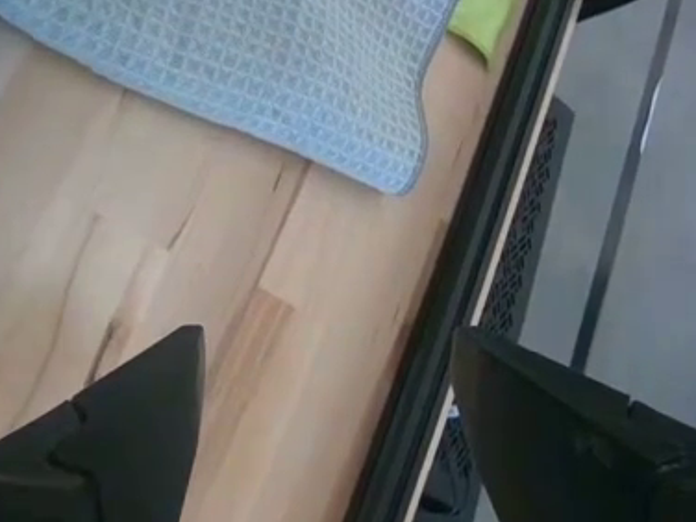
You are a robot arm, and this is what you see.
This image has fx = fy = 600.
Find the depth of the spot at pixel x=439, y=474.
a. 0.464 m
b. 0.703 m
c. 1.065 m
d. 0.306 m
b
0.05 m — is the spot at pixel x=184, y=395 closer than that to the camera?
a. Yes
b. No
b
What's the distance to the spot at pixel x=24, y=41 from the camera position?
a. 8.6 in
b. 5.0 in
a
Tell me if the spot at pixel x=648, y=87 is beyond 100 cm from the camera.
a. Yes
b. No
a
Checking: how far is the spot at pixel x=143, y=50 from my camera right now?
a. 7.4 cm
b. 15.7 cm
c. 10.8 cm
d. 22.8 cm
d
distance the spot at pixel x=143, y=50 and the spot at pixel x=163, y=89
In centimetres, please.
1.8 cm
